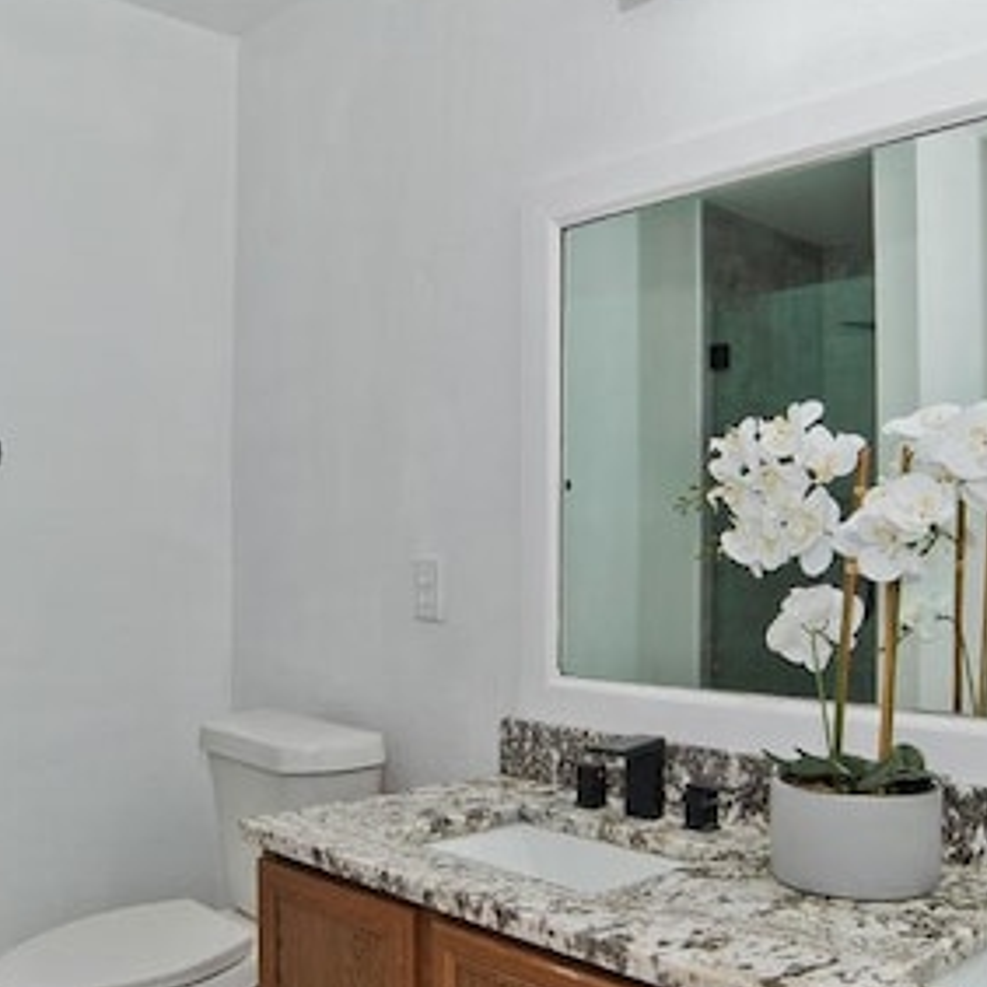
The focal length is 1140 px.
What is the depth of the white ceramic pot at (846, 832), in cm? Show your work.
Edge pixels: (768, 837), (943, 846)
Real size: about 19.4 cm
Size in the image = sqrt((943 - 768)^2 + (846 - 837)^2) = 175 px
Distance = focal length * real size / size in the image = 1140 * 19.4 / 175 = 126.4 cm
